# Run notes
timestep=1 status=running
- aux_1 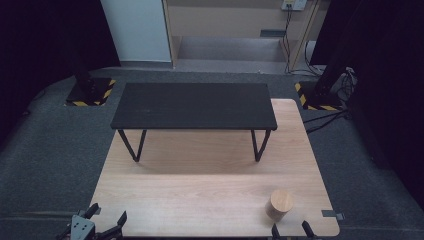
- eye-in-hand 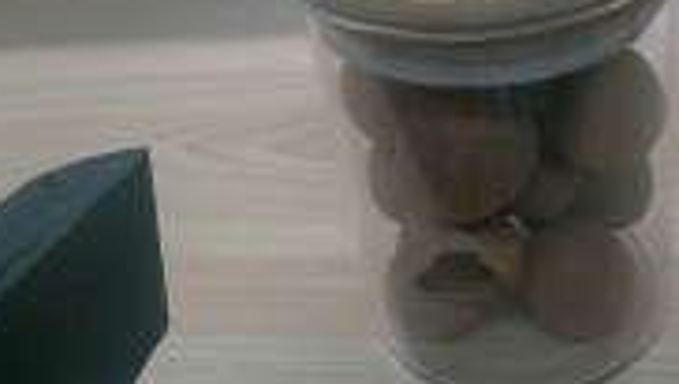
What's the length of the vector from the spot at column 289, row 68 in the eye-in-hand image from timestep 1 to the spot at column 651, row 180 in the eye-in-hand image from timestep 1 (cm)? I'd say 16 centimetres.
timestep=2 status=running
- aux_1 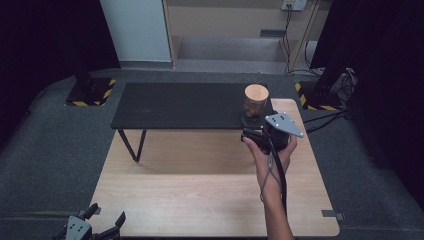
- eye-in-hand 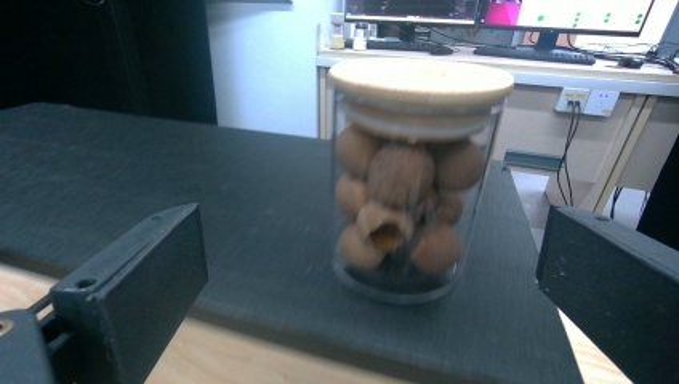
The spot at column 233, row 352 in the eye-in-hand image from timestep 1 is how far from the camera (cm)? 18 centimetres from the camera.
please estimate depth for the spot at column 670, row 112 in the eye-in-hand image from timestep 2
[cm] 119 centimetres or so.
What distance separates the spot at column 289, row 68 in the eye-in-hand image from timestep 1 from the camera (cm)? I'd say 27 centimetres.
